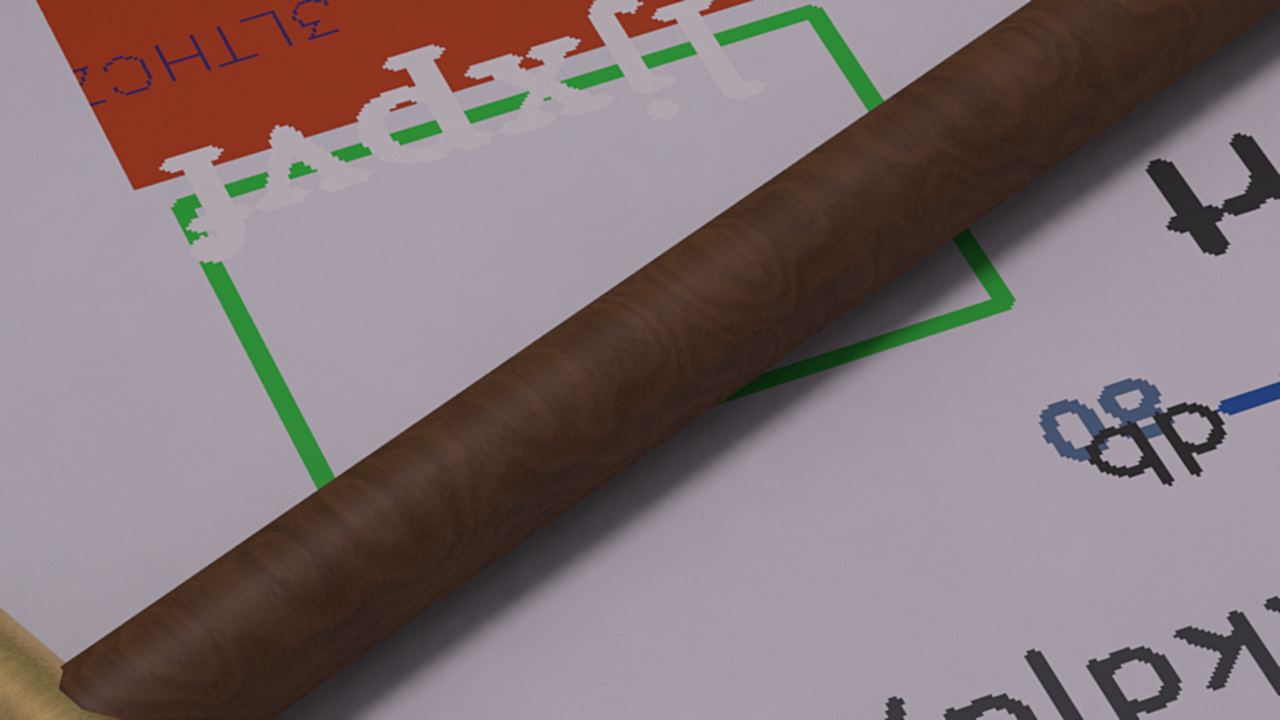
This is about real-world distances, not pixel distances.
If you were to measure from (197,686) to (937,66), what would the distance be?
0.171 metres

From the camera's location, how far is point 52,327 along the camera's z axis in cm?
92.2

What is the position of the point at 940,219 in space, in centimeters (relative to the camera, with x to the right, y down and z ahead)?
(4.8, -2.2, 91.1)

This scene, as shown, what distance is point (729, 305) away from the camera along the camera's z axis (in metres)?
0.888

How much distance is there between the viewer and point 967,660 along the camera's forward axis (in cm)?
86.6

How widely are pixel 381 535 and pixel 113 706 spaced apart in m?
0.051

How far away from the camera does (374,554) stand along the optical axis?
0.854 metres

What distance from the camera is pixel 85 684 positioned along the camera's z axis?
0.835 metres

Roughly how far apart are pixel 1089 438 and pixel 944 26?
0.099 m

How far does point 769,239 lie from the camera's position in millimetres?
895

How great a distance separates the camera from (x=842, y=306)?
904 millimetres

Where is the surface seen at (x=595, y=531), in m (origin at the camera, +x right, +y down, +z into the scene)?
(-0.007, 0.027, 0.887)

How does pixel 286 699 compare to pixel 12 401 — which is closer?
pixel 286 699

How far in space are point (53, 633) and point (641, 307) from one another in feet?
0.340

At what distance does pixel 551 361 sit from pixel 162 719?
88mm

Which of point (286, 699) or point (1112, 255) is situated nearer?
point (286, 699)

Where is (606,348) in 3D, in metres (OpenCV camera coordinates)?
(-0.005, -0.002, 0.879)

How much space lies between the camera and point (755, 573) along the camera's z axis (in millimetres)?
880

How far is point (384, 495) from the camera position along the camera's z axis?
0.859 meters

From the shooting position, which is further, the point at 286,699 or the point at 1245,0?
the point at 1245,0
